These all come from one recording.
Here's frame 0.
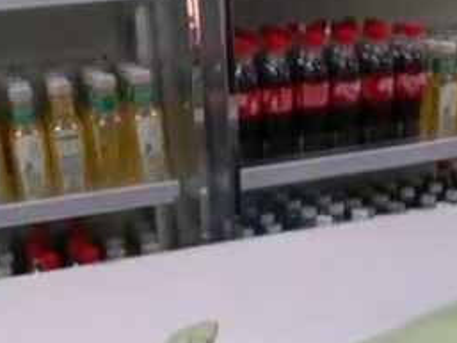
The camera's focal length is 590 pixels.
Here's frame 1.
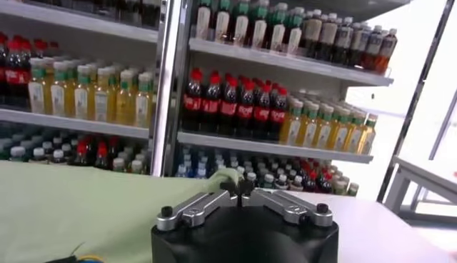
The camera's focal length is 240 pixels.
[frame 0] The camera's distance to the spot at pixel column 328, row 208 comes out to 1.33 m.
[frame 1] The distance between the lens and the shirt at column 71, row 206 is 0.30 m.
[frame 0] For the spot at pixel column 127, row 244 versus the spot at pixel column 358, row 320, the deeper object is the spot at pixel column 127, row 244.
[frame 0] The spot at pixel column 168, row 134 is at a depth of 1.08 m.
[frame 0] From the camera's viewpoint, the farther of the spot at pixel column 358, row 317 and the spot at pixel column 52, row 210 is the spot at pixel column 52, row 210.
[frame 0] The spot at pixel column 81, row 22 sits 1.31 m from the camera.
